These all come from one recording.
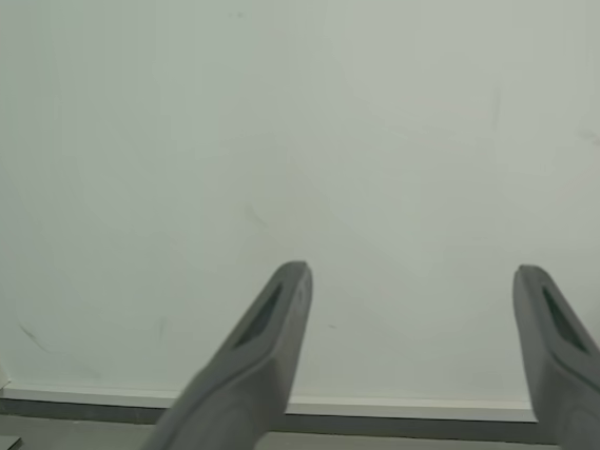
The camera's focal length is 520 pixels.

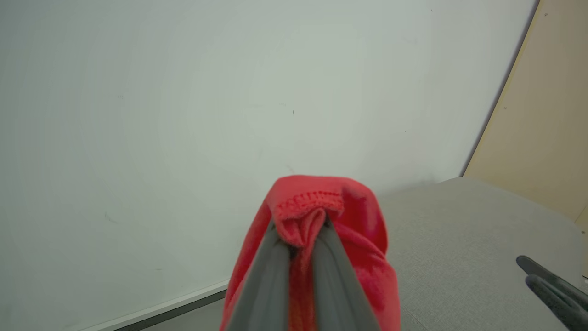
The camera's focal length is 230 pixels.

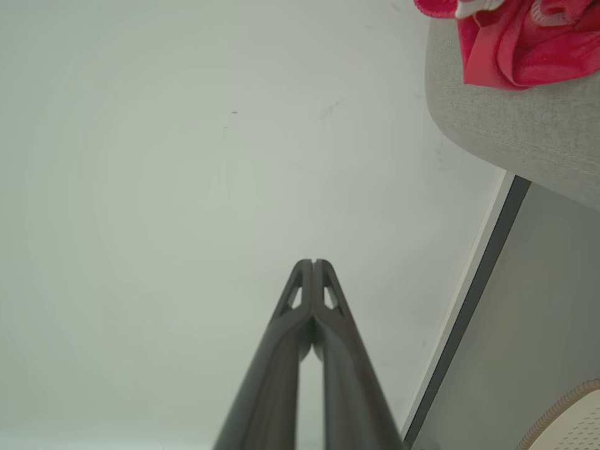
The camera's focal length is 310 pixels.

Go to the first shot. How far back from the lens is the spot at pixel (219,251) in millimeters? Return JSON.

{"estimate_mm": 750}

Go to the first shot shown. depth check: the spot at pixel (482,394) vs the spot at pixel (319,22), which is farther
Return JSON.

{"estimate": "spot at pixel (482,394)"}

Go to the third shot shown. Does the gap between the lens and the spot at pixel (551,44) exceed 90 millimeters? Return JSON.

{"estimate": true}

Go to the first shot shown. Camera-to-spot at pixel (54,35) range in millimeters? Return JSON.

{"estimate_mm": 715}

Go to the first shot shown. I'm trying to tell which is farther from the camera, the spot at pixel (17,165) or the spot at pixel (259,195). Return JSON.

{"estimate": "spot at pixel (17,165)"}

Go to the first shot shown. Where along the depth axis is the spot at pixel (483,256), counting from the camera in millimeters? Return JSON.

{"estimate_mm": 603}

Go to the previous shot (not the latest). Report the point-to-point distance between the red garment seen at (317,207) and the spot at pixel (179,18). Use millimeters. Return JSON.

{"estimate_mm": 460}

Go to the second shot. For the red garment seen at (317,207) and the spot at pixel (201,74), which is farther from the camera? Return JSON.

{"estimate": "spot at pixel (201,74)"}

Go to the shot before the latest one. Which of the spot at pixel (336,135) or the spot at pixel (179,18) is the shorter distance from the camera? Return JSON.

{"estimate": "spot at pixel (179,18)"}

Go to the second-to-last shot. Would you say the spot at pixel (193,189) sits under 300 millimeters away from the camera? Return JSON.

{"estimate": false}

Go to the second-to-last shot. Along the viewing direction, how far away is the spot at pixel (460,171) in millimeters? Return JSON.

{"estimate_mm": 1481}

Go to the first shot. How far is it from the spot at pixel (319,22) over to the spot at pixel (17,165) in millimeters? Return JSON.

{"estimate_mm": 501}

